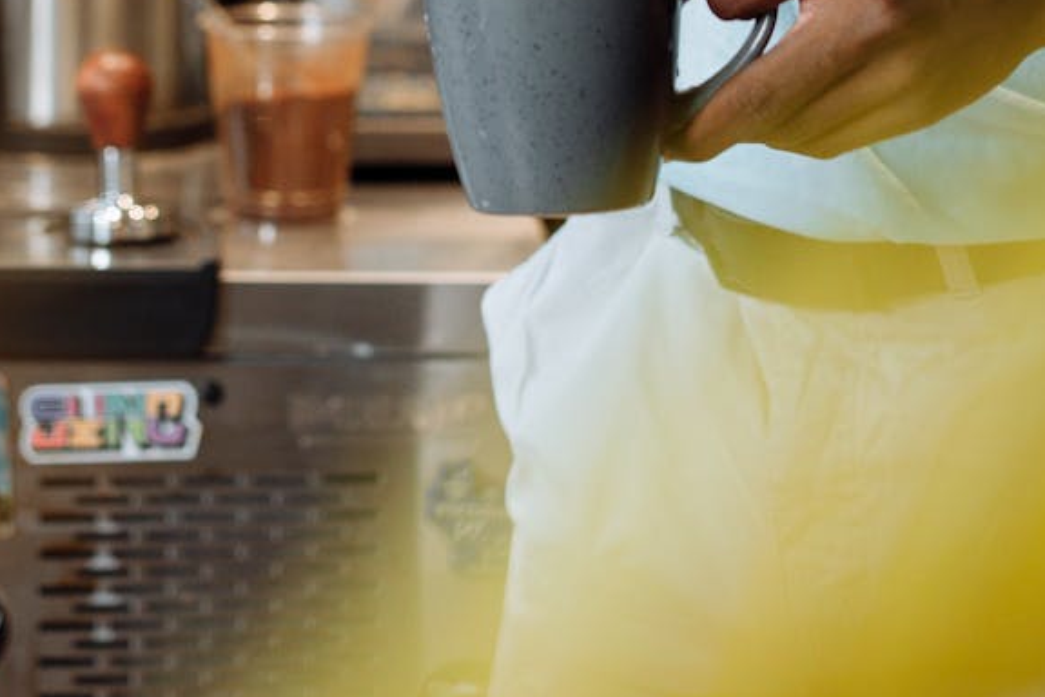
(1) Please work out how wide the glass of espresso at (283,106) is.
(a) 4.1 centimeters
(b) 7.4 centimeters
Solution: b
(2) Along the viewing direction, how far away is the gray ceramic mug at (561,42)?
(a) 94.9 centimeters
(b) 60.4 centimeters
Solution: a
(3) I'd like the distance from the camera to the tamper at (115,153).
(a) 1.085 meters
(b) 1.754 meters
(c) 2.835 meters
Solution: b
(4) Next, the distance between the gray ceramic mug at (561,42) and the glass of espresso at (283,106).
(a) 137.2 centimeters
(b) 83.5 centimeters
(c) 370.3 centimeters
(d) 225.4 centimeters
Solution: b
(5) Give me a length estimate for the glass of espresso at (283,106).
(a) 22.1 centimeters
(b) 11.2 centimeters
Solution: b
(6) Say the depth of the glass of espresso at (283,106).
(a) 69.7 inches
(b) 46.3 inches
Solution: a
